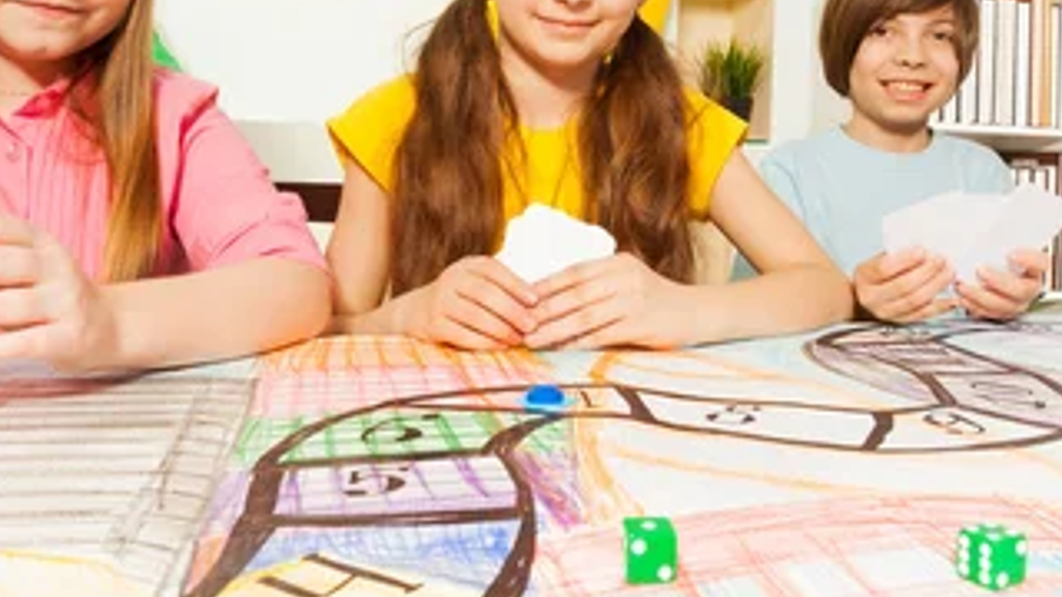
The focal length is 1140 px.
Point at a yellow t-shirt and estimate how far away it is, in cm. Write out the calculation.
Position in the image: (542, 150)
Edges: (333, 137), (725, 160)
Apparent size = sqrt((725 - 333)^2 + (160 - 137)^2) = 393 px
Physical size ≈ 35.2 cm
Distance from the camera = focal length * physical size / apparent size = 1140 * 35.2 / 393 = 102.1 cm
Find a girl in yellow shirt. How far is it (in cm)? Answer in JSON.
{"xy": [559, 140], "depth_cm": 105.0}
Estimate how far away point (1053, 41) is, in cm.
192.1
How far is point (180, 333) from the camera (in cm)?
61.9
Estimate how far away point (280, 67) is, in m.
1.663
